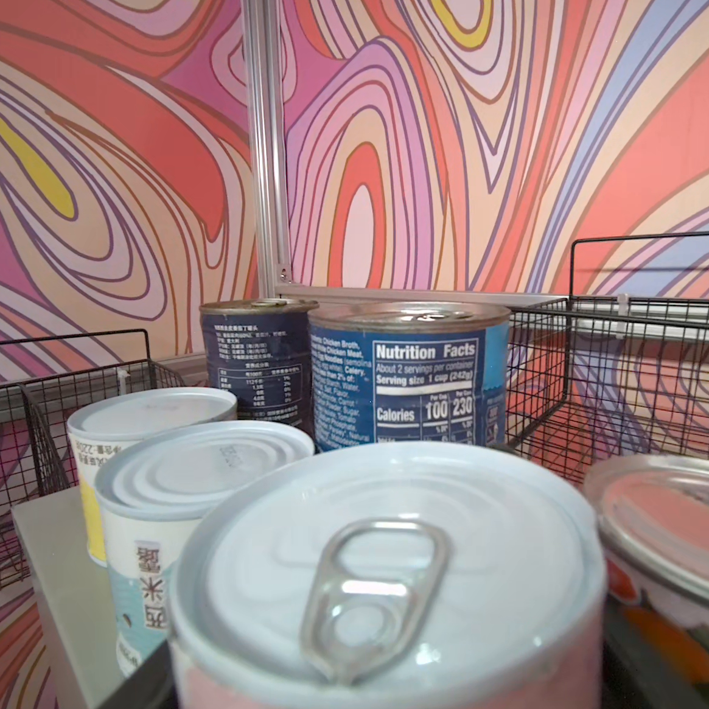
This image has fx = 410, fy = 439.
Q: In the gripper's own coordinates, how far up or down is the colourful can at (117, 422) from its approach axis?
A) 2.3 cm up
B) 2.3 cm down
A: B
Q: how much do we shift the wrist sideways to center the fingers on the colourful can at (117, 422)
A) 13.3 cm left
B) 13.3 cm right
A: A
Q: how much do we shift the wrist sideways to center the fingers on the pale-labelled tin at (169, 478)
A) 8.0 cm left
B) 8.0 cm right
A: A
